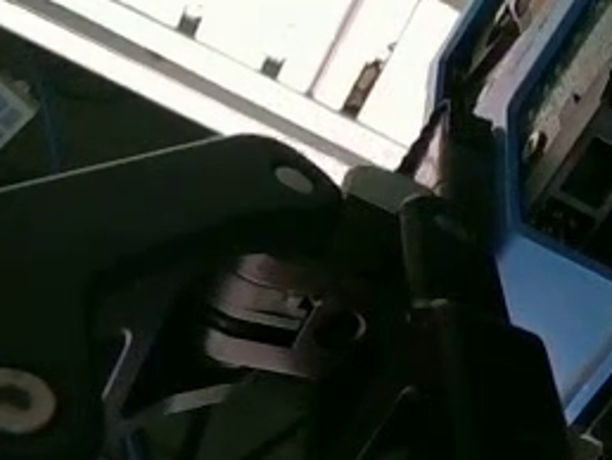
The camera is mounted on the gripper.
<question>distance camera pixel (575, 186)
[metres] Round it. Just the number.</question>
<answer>0.13</answer>
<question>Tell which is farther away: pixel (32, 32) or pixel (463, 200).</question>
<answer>pixel (32, 32)</answer>
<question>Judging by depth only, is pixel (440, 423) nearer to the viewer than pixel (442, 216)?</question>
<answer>Yes.</answer>
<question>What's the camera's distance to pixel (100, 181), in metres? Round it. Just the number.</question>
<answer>0.10</answer>
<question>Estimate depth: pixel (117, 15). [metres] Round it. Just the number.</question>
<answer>0.44</answer>
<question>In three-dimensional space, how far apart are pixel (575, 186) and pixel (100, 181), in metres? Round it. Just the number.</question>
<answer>0.06</answer>
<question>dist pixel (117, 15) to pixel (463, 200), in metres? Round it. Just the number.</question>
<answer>0.33</answer>
